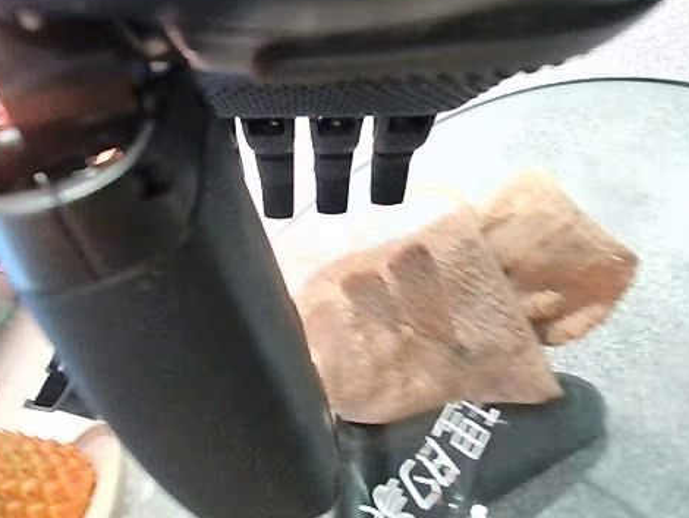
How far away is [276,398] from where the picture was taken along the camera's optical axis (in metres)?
0.078

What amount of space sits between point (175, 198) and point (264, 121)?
4.4cm

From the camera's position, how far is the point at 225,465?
0.256 feet

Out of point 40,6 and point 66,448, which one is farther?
point 66,448

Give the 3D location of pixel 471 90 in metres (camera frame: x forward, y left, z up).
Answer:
(0.073, -0.020, 0.027)

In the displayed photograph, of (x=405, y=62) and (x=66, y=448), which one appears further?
(x=66, y=448)

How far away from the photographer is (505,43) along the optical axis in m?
0.058

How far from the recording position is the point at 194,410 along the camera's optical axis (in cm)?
6.9

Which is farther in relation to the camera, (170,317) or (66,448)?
(66,448)

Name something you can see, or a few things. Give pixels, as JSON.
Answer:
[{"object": "cloth", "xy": [456, 297]}]

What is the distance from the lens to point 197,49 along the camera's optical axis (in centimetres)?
5.4

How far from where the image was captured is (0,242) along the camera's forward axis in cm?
4.7

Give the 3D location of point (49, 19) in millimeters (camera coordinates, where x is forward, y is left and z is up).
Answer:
(45, 33, 26)

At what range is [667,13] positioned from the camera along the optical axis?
74.2 cm

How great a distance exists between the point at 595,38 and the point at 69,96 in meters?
0.069

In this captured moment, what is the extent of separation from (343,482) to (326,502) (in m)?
0.189

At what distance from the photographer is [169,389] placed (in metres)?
0.065
